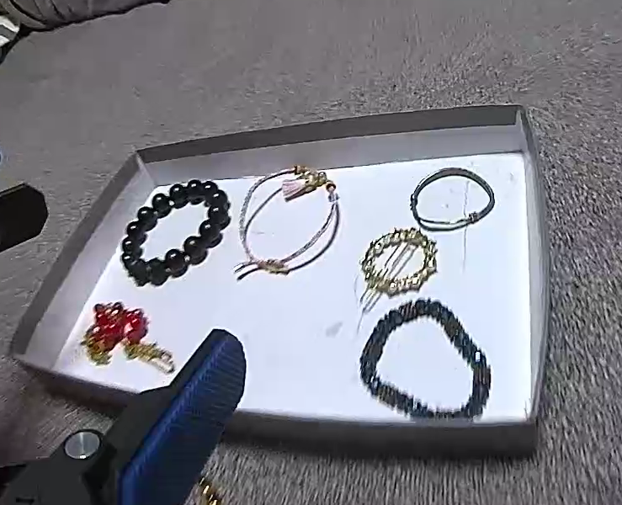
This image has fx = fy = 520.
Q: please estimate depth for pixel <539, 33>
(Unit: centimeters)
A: 38.6
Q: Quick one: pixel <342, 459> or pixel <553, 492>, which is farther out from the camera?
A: pixel <342, 459>
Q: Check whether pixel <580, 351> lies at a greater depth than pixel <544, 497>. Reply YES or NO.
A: YES
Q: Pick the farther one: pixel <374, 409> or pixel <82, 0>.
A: pixel <82, 0>
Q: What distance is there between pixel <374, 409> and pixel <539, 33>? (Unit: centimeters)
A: 34.9
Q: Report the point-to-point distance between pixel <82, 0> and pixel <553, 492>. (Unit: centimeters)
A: 103.4
